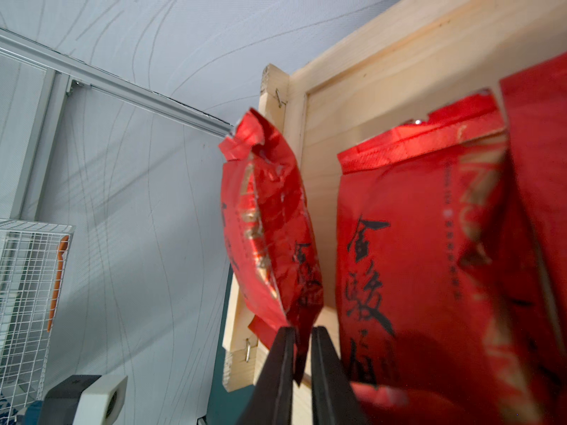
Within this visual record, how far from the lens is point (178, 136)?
60.5cm

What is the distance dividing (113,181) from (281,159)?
0.58 meters

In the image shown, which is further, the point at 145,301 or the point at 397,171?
the point at 145,301

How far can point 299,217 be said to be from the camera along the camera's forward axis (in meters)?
0.09

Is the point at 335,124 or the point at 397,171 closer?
the point at 397,171

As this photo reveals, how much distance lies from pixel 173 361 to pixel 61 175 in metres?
0.46

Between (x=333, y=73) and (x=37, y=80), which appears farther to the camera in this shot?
(x=37, y=80)

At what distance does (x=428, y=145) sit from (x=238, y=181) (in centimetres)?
6.4

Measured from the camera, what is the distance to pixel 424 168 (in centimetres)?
7.1

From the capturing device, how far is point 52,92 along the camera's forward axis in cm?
45.9

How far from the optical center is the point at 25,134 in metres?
0.45

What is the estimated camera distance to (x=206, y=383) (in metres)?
0.66

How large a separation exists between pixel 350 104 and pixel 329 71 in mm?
26

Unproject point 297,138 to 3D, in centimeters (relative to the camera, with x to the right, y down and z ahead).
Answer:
(0.8, -3.9, 13.3)

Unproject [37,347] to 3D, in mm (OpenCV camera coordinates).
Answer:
(-427, 219, 445)

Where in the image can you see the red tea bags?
(419,238)

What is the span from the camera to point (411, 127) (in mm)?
77

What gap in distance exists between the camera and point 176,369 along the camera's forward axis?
2.012 feet
